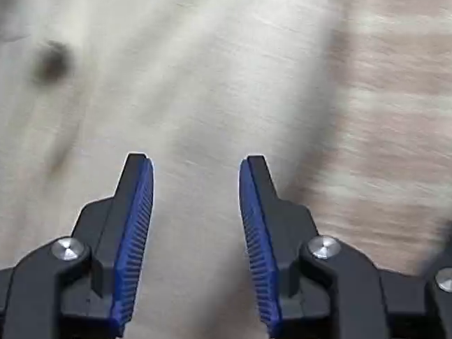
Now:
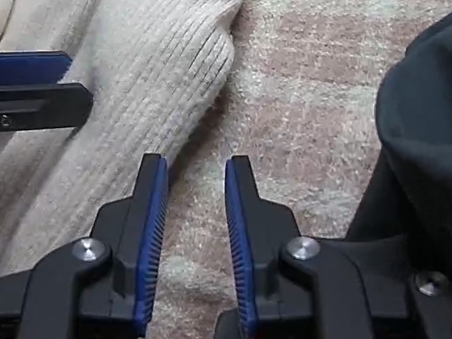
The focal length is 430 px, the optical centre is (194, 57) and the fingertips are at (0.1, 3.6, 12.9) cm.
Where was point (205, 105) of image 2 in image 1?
[323, 122]
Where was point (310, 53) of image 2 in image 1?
[407, 69]
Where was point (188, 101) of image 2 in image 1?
[307, 119]
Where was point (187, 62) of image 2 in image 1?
[300, 84]
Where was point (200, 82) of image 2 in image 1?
[315, 102]
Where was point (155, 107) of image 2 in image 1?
[278, 128]
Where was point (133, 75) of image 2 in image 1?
[251, 99]
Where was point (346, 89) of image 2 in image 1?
[444, 100]
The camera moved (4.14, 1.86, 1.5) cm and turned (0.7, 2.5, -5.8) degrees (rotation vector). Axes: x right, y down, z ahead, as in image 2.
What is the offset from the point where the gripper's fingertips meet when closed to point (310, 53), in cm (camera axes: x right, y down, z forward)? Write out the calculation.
Match in image 1: (407, 69)
Lens distortion: too large to triangulate
Estimated depth ≈ 16.6 cm
Right of the camera = (x - centre x) × depth / focal length = (310 - 194) × 16.6 / 430 = 4.5 cm
Down from the camera = (y - centre y) × depth / focal length = (53 - 57) × 16.6 / 430 = -0.2 cm
Offset = (right, down, depth) - fingertips = (4.5, -0.2, 16.6) - (0.1, 3.6, 12.9) = (4.4, -3.8, 3.7) cm
Between the fingers? no
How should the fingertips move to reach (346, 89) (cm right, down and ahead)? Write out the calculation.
Match in image 1: (444, 100)
Lens distortion: too large to triangulate
Estimated depth ≈ 15.2 cm
Right of the camera ≈ 5.6 cm
Down from the camera ≈ 1.2 cm
Offset = (right, down, depth) - fingertips = (5.6, 1.2, 15.2) - (0.1, 3.6, 12.9) = (5.5, -2.4, 2.3) cm
Between the fingers? no
